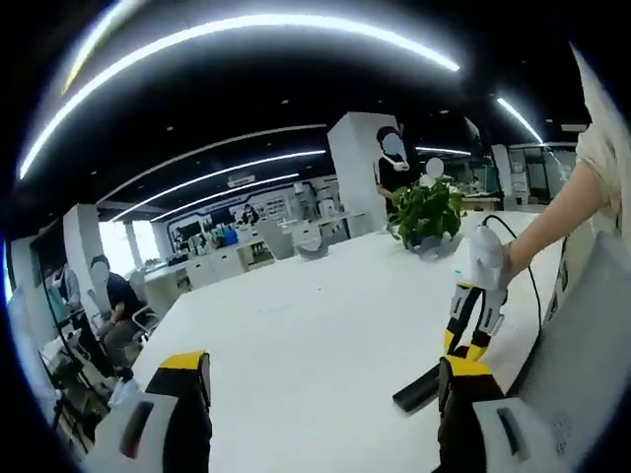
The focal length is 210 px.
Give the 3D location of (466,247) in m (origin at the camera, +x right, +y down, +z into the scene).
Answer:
(0.168, -0.007, 0.208)

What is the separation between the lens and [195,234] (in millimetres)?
4569

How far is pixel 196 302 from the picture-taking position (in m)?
0.821

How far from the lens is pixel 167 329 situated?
22.96 inches

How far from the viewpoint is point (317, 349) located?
390mm

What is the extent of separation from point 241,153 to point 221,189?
151.8cm

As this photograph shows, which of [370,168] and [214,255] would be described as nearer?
[214,255]

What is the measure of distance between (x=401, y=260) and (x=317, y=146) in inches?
165.92

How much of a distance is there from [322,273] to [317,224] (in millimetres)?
2140

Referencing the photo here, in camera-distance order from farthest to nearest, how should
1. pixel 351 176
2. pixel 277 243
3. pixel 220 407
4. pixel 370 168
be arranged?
pixel 351 176 > pixel 370 168 > pixel 277 243 > pixel 220 407

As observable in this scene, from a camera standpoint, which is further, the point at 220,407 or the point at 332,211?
the point at 332,211

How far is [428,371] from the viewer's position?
245 mm

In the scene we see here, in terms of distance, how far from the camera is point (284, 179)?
16.764 feet

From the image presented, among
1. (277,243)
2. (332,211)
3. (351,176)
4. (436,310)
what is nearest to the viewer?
(436,310)

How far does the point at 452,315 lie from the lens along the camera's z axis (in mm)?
270

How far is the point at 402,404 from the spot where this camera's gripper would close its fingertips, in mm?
194

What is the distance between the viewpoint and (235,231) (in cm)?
311.3

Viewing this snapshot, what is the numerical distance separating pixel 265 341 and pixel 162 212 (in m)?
6.030

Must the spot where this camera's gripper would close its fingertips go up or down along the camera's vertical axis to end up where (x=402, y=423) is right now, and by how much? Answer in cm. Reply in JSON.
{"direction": "down", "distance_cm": 16.5}

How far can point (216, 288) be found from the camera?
96.6cm

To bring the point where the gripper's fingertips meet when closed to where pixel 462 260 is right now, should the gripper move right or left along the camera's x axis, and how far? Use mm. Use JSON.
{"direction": "right", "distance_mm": 166}

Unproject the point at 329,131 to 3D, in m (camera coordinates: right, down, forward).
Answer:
(0.064, -2.190, 3.261)

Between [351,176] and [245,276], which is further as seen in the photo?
[351,176]

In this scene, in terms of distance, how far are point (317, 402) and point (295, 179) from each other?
5.362 metres

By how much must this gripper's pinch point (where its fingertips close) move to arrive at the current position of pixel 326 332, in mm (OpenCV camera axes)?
(4, 123, 315)

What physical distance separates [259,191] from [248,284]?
4.654 metres

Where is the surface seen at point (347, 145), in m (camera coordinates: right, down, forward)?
(0.335, -1.711, 2.949)
